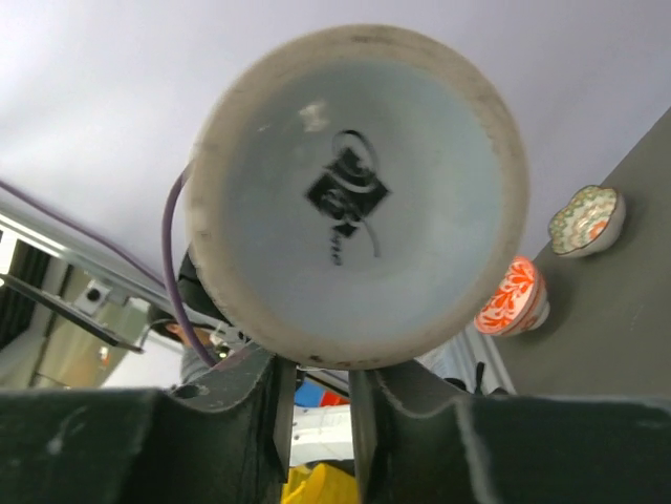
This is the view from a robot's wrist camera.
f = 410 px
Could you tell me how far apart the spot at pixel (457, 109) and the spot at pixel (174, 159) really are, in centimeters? Around 62.8cm.
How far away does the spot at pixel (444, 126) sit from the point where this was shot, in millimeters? Around 82mm.
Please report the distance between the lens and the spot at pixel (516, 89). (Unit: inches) Around 22.3in.
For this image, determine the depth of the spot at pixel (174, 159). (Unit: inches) Around 24.9in.
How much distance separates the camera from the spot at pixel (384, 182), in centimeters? Around 8.8cm.
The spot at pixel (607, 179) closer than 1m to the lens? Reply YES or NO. YES.
